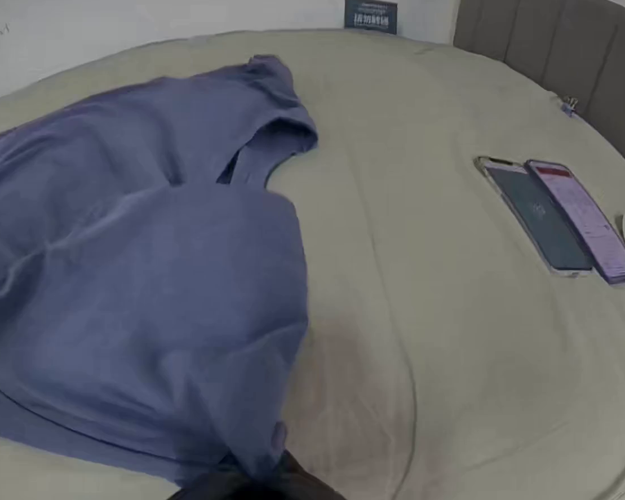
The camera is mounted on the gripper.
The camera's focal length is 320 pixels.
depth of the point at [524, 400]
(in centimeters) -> roughly 14.4 cm
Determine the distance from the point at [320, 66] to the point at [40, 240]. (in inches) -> roughly 18.3 in
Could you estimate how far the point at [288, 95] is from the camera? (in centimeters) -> roughly 33.1 cm
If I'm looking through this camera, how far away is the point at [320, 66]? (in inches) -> roughly 18.8 in
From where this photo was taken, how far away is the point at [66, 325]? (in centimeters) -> roughly 14.7 cm
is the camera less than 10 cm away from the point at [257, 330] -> no
